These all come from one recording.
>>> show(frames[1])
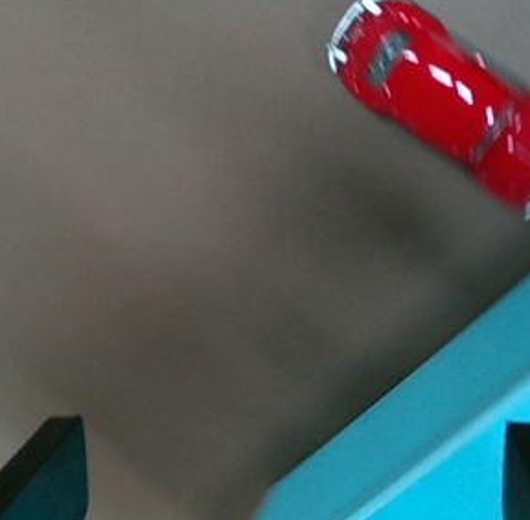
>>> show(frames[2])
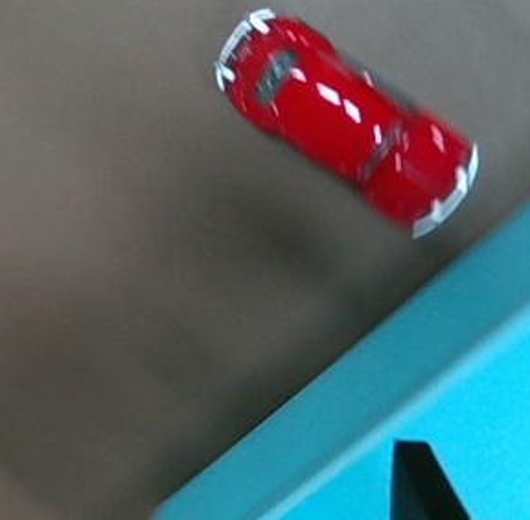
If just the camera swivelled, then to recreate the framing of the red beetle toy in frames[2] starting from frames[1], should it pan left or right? right
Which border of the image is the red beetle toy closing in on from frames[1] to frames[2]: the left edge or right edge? left edge
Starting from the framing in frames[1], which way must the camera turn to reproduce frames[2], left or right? right
